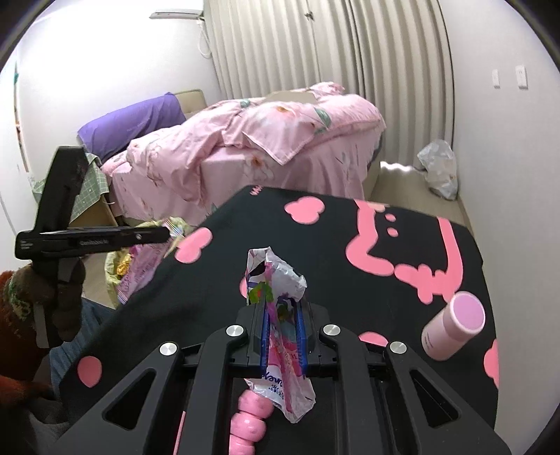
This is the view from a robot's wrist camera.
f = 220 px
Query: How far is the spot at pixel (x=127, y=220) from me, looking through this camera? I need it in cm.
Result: 148.8 centimeters
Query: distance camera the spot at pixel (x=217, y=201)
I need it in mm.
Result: 698 millimeters
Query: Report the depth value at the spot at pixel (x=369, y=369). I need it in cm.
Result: 6.4 centimeters
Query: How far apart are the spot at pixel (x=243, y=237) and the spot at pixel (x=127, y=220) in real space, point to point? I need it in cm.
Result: 167.0 centimeters
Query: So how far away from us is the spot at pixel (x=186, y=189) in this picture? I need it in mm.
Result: 668 millimeters
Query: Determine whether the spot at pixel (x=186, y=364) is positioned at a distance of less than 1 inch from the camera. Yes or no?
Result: no
